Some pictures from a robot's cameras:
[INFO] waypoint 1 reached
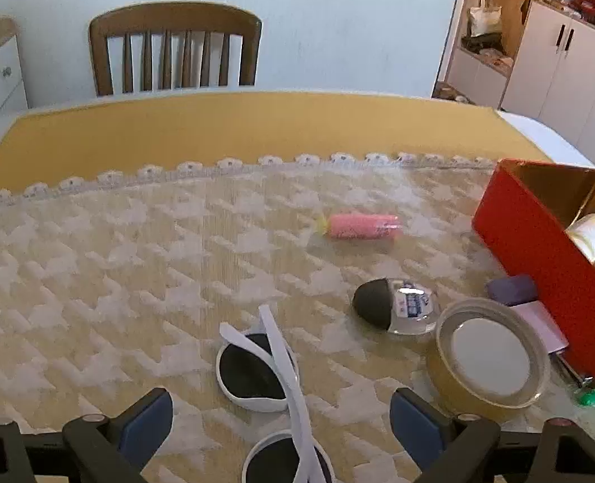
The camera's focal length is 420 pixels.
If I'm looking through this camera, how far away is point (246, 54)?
~37.0 inches
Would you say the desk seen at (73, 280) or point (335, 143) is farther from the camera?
point (335, 143)
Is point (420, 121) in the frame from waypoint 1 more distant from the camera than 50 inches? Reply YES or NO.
NO
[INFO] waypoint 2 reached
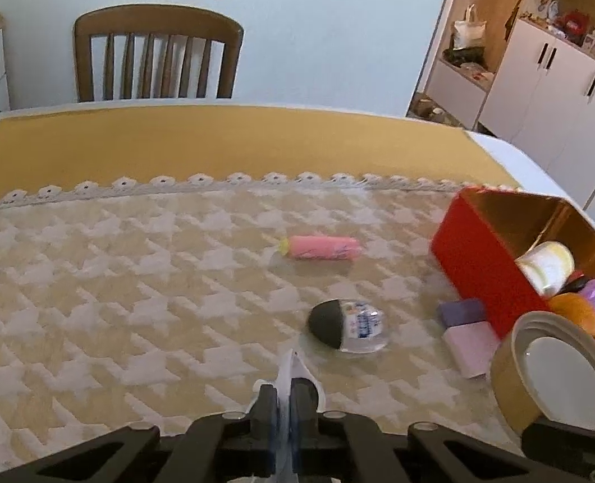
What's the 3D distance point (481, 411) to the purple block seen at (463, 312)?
~3.1 inches
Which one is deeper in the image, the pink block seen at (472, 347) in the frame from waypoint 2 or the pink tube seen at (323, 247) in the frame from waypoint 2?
the pink tube
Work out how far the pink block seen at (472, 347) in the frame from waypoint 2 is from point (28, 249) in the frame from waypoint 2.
~13.4 inches
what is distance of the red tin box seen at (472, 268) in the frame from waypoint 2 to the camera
~12.6 inches
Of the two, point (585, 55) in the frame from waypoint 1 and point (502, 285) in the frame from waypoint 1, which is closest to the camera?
point (502, 285) in the frame from waypoint 1
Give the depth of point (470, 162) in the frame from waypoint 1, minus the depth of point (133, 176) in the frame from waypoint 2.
2.7 inches
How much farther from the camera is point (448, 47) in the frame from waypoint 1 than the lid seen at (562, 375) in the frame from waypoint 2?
104.9 inches
